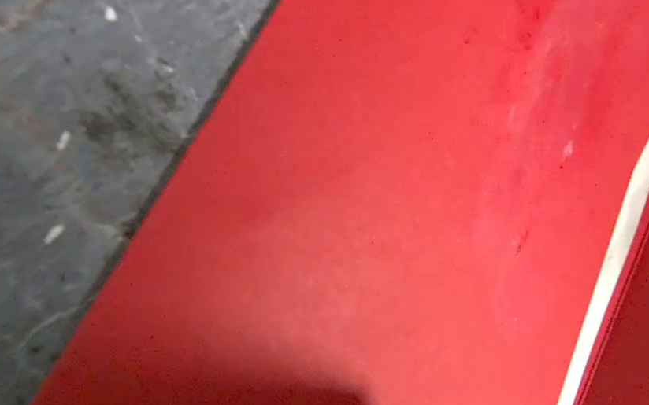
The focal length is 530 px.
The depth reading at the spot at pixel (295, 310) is 9 centimetres.
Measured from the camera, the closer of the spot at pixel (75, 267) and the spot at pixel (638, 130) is the spot at pixel (75, 267).
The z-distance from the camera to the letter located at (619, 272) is 13 centimetres.
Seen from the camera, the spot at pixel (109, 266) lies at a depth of 8 centimetres.
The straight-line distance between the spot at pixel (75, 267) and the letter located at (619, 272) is 12 centimetres.
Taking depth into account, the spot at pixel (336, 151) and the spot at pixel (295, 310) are 3 centimetres apart.
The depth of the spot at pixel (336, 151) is 9 centimetres.
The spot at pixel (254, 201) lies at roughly 9 centimetres from the camera.
